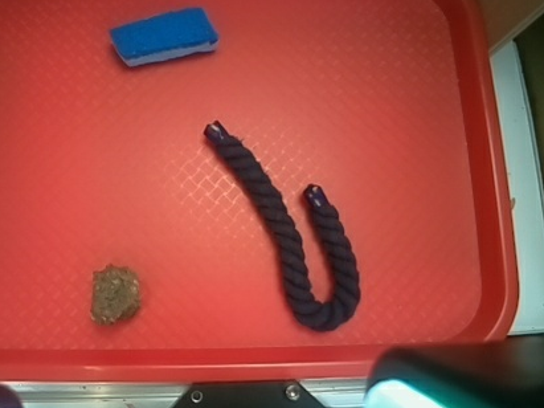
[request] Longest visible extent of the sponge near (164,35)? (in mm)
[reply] approx. 72 mm
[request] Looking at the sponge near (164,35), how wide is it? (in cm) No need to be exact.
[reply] approx. 3 cm
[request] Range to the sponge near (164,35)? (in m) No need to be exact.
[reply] approx. 0.31 m
